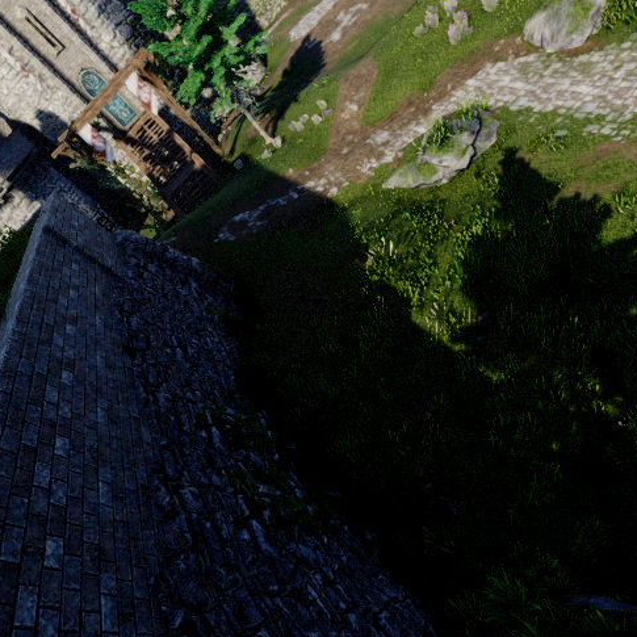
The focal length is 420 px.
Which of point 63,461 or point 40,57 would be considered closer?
point 63,461

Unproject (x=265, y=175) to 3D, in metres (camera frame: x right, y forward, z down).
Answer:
(-2.69, 23.01, -7.37)

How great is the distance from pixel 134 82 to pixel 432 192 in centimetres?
1854

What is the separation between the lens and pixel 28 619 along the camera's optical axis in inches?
132

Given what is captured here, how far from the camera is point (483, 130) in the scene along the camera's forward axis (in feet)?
50.6

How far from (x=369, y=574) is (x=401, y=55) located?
2366 cm

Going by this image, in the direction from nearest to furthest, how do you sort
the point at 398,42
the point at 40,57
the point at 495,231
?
the point at 495,231
the point at 398,42
the point at 40,57

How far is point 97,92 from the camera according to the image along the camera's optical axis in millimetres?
32585

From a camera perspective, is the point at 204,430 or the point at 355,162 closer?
the point at 204,430

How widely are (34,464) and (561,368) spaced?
9202 mm

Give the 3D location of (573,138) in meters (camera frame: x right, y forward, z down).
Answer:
(7.76, 12.96, -5.40)

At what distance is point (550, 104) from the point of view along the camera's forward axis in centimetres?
1448

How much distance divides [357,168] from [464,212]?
726 cm

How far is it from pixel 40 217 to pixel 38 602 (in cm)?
1078

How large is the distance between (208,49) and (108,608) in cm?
2597

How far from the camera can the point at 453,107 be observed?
18.0 metres

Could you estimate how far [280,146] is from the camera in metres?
25.2

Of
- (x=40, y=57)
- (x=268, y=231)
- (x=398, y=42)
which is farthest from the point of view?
(x=40, y=57)

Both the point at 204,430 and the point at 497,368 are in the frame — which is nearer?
the point at 204,430

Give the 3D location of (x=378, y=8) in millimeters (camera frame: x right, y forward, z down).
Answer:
(4167, 30233, -20647)

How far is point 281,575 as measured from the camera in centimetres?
577

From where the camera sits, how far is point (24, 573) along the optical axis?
362 centimetres

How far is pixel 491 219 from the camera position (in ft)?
40.7
